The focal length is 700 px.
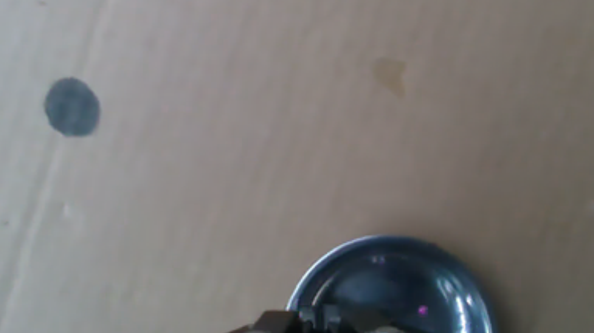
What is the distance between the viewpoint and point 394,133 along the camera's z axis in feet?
0.883

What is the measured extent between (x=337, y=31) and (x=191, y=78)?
0.195 feet

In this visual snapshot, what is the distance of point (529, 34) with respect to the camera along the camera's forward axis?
262mm

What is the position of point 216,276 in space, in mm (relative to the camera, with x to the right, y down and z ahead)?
(-31, 43, 279)

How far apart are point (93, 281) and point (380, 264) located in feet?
0.370

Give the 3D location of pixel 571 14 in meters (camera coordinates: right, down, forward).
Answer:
(0.105, -0.058, 0.261)

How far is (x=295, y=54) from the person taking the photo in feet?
0.885

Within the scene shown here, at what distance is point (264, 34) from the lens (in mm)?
270

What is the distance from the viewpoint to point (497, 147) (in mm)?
267

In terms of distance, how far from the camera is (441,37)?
10.43 inches

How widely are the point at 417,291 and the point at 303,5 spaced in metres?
0.117

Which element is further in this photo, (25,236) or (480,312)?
(25,236)

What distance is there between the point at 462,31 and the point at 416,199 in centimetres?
6.7

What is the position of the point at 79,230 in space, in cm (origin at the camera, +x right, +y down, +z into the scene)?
(-8.5, 2.5, 28.2)

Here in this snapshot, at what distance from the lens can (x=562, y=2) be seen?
0.260m

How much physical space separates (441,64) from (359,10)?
0.125 ft

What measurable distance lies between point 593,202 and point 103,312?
0.640 ft

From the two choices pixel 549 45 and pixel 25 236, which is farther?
pixel 25 236

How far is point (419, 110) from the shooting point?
268 millimetres

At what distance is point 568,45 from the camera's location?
0.262m
